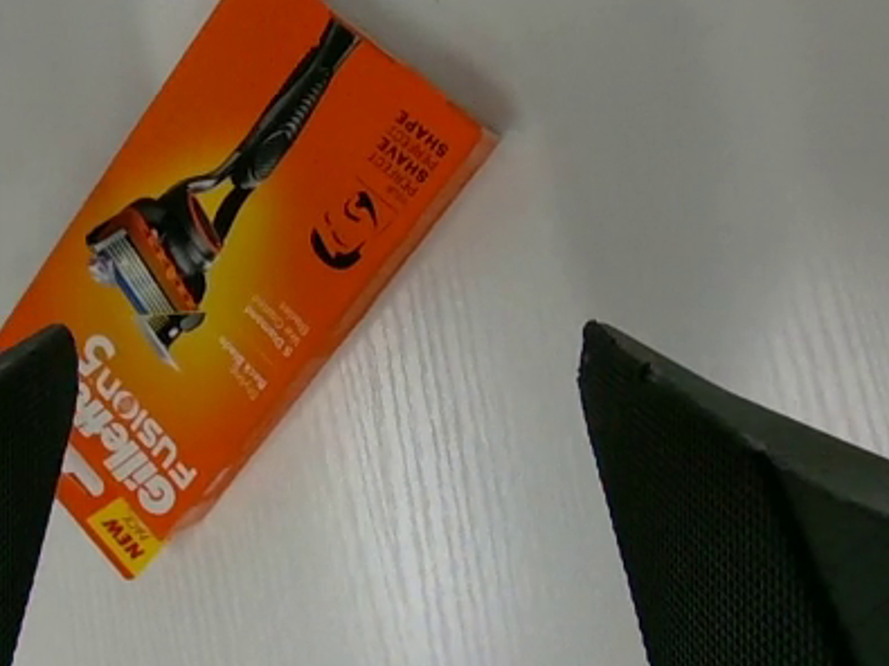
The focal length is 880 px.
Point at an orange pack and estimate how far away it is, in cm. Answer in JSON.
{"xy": [284, 169], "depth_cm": 28.2}
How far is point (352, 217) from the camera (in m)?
0.272
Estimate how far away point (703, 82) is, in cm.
25.7
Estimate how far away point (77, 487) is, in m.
0.317
